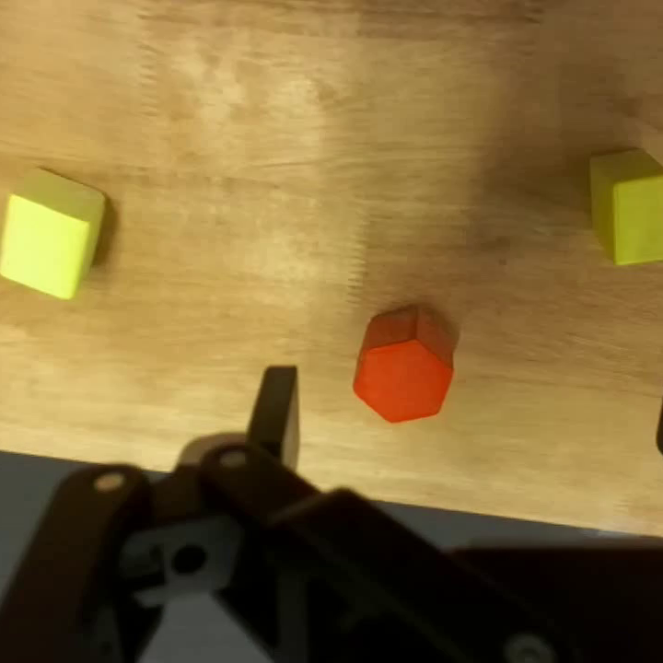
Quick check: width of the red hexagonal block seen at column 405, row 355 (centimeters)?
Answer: around 3.5 centimeters
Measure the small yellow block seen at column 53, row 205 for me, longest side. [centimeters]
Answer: around 4.3 centimeters
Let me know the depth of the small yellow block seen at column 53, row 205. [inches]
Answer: around 9.4 inches
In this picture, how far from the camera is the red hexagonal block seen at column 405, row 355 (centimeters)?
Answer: around 24.7 centimeters
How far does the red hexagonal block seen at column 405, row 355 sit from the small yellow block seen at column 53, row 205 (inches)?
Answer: around 5.3 inches
